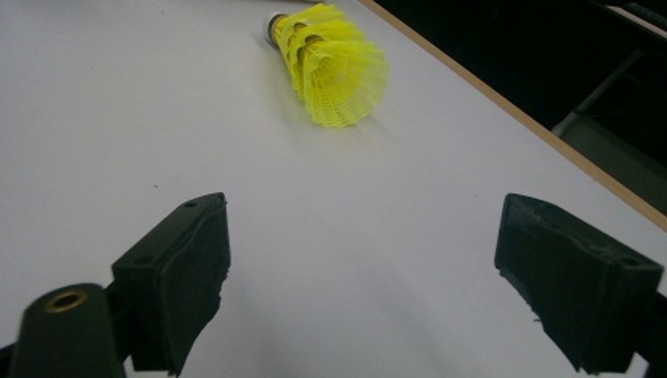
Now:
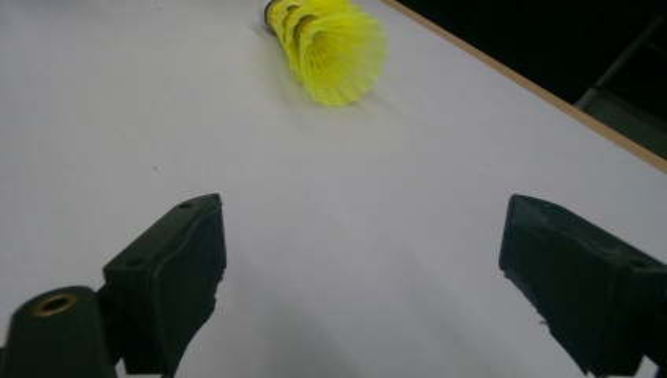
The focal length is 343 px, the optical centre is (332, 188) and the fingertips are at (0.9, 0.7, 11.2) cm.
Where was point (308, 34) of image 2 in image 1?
[314, 57]
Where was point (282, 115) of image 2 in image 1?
[282, 134]
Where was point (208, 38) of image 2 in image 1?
[211, 48]
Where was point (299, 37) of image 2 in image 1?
[304, 56]
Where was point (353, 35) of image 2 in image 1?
[356, 59]
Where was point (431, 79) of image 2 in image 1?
[426, 103]
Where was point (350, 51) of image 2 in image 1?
[351, 74]
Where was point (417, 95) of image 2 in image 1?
[413, 119]
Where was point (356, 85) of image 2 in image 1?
[355, 108]
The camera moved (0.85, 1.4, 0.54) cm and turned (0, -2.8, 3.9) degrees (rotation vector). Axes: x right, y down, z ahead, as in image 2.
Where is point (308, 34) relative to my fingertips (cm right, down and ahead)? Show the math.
In image 1: (314, 57)
Lens distortion: small
Corrected for the turn = (314, 57) rotated by (0, 2.8, -3.9) degrees = (322, 58)
Shift in y = 58 - 34 = 24 px
Pixels from centre = 58 - 188 = -130 px
Depth = (focal length * move down - pixels from centre * move ahead) / shift = (343 * 1.4 - (-130) * 0.54) / 24 = (480.2 - (-70.2)) / 24 = 550.4 / 24 = 22.9 cm
Right of the camera = (x - centre x) * depth / focal length = (308 - 332) * 22.9 / 343 = -1.6 cm
Down from the camera = (y - centre y) * depth / focal length = (34 - 188) * 22.9 / 343 = -10.3 cm
Offset = (right, down, depth) - fingertips = (-1.6, -10.3, 22.9) - (0.9, 0.7, 11.2) = (-2.5, -11.0, 11.7) cm
Is that point where the fingertips would close? no
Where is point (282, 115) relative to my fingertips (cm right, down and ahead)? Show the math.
In image 1: (282, 134)
Lens distortion: small
Corrected for the turn = (282, 134) rotated by (0, 2.8, -3.9) degrees = (295, 137)
Shift in y = 137 - 115 = 22 px
Pixels from centre = 137 - 188 = -51 px
Depth = (focal length * move down - pixels from centre * move ahead) / shift = (343 * 1.4 - (-51) * 0.54) / 22 = (480.2 - (-27.54)) / 22 = 507.74 / 22 = 23.1 cm
Right of the camera = (x - centre x) * depth / focal length = (282 - 332) * 23.1 / 343 = -3.4 cm
Down from the camera = (y - centre y) * depth / focal length = (115 - 188) * 23.1 / 343 = -4.9 cm
Offset = (right, down, depth) - fingertips = (-3.4, -4.9, 23.1) - (0.9, 0.7, 11.2) = (-4.3, -5.6, 11.9) cm
Is that point where the fingertips would close? no
